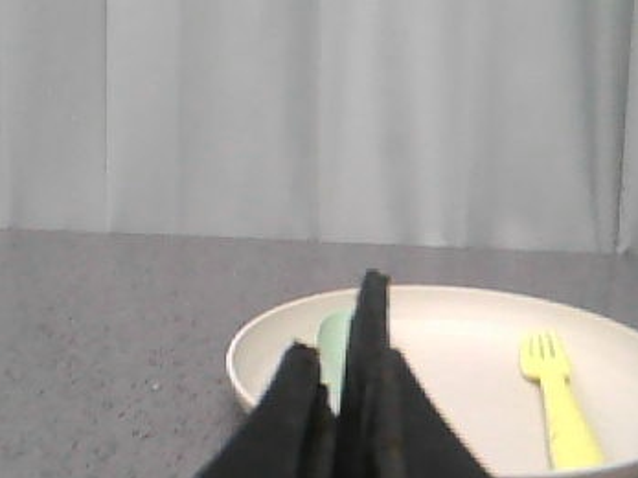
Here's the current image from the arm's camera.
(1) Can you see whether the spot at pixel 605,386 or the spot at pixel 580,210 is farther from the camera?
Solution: the spot at pixel 580,210
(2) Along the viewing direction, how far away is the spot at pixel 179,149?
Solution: 0.783m
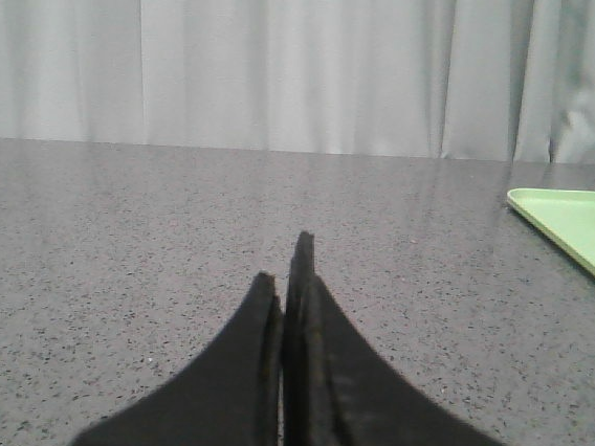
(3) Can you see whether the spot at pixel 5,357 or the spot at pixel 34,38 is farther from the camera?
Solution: the spot at pixel 34,38
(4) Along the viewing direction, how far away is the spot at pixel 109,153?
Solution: 0.710m
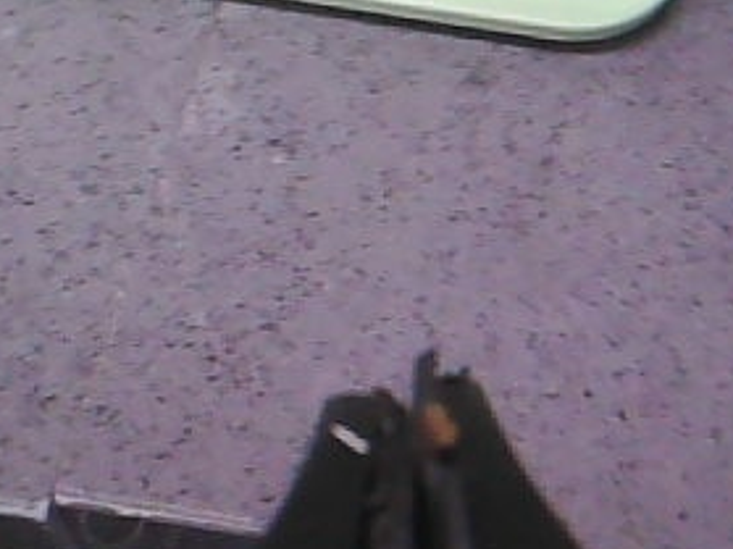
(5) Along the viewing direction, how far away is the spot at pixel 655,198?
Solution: 0.360m
